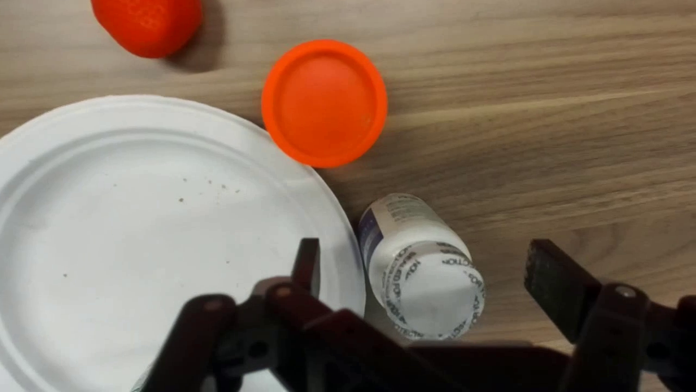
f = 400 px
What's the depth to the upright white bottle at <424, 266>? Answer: 15.1 centimetres.
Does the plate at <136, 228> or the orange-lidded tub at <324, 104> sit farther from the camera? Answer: The plate.
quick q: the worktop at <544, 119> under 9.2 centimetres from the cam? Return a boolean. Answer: False
